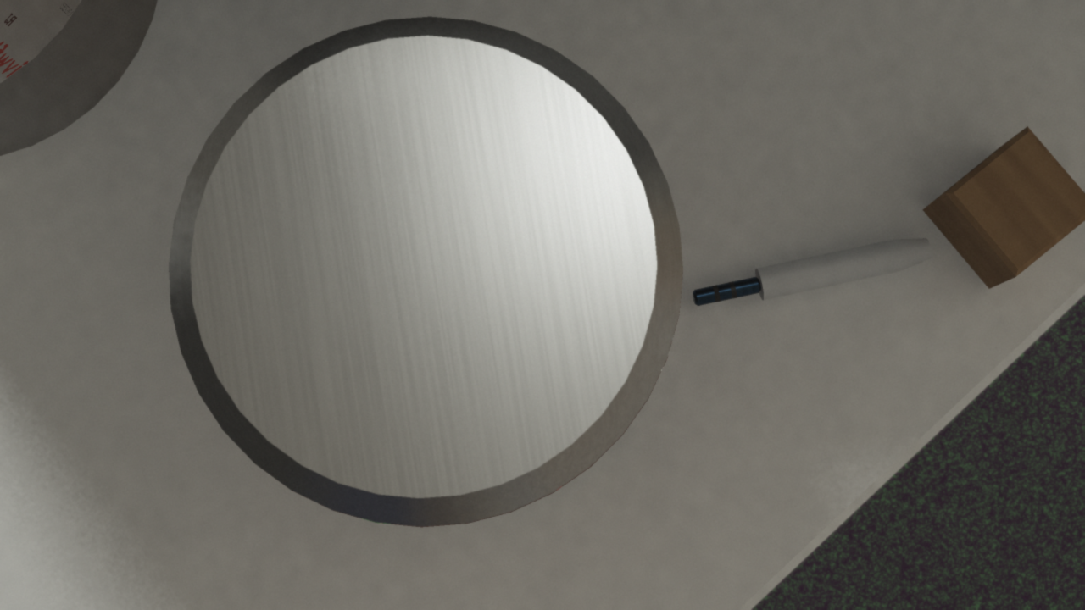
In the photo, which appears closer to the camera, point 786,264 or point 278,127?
point 278,127

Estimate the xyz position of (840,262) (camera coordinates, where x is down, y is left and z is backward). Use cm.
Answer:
(-0.9, -6.1, -33.2)

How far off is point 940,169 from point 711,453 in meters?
0.077

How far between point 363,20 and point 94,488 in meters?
0.113

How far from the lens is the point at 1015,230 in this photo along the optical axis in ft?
1.041

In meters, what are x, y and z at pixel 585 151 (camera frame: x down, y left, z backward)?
(-0.022, -0.006, -0.229)

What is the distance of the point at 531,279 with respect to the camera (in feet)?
0.746

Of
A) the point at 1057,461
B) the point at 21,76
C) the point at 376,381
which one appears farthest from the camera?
the point at 1057,461

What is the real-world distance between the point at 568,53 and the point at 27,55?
0.363 ft

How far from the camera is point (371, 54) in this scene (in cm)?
23.1

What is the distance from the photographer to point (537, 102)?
0.230 meters

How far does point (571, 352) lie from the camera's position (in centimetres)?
22.6

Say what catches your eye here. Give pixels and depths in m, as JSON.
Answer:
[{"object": "can", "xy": [425, 271], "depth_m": 0.228}]

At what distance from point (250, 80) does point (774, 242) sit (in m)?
0.116

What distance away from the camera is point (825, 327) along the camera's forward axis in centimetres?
33.7

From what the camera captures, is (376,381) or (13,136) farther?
(13,136)

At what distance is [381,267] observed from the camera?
228mm

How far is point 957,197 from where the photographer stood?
0.318 meters
